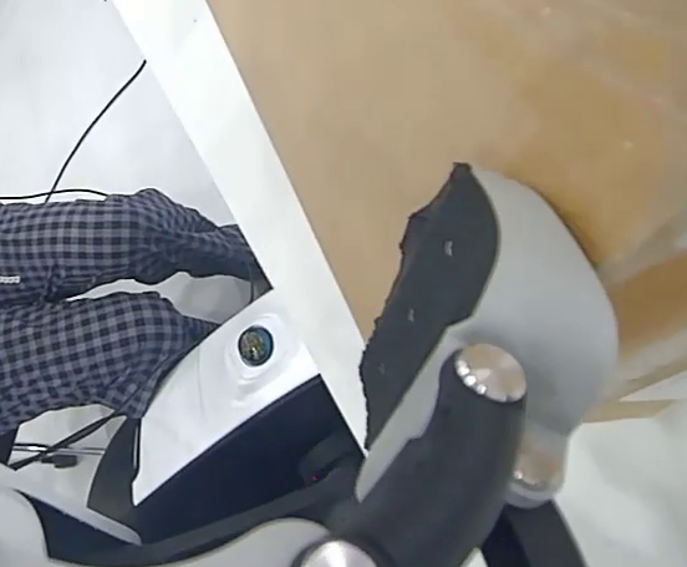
Give me the range from the camera to pixel (174,368).
=> Around 33.0 in.
Give me the range from the camera to pixel (56,101).
=> Around 72.9 in.
Give me the range from the camera to pixel (489,251).
=> Around 3.7 in.
